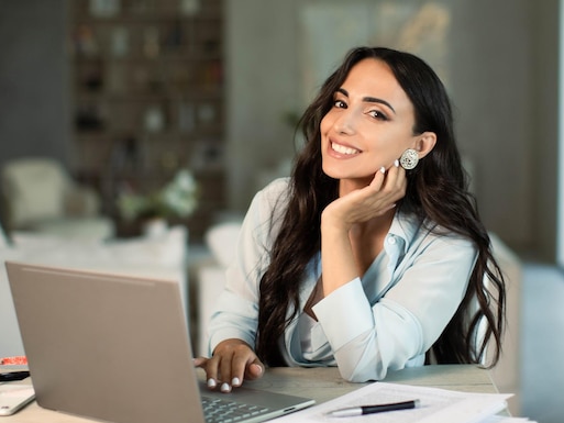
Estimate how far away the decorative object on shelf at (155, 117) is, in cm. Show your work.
Edges: (154, 105), (154, 132)
True span across the view: about 28.3 cm
Apparent span = 132 - 105 = 27 px
Focal length: about 970 px
Distance from the camera = focal length * true span / apparent span = 970 * 28.3 / 27 = 1016.7 cm
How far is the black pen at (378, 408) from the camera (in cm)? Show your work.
Edges: (326, 414), (418, 404)
True span across the view: about 11.8 cm
Apparent span = sqrt((418 - 326)^2 + (414 - 404)^2) = 93 px
Distance from the camera = focal length * true span / apparent span = 970 * 11.8 / 93 = 123.1 cm
